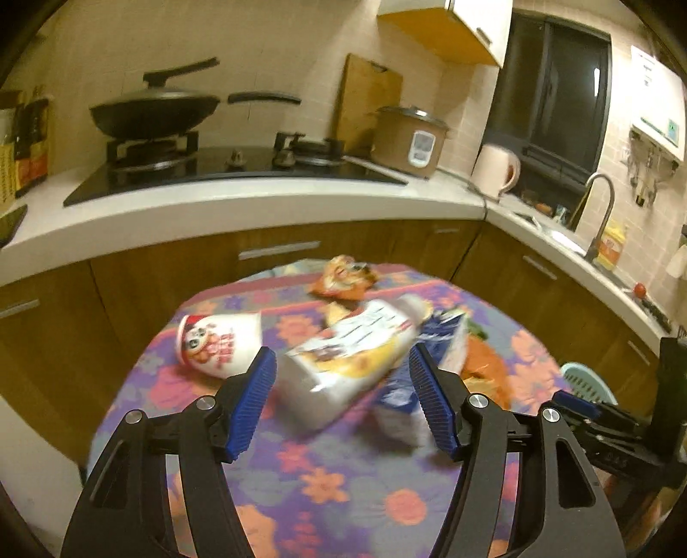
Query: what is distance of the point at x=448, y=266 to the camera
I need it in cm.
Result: 86.8
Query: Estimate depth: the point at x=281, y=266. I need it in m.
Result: 0.430
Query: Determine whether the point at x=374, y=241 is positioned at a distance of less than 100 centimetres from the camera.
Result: yep
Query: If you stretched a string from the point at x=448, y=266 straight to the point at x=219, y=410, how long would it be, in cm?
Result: 90.0
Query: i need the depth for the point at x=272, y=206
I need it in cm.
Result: 35.6
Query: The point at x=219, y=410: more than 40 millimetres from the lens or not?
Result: yep
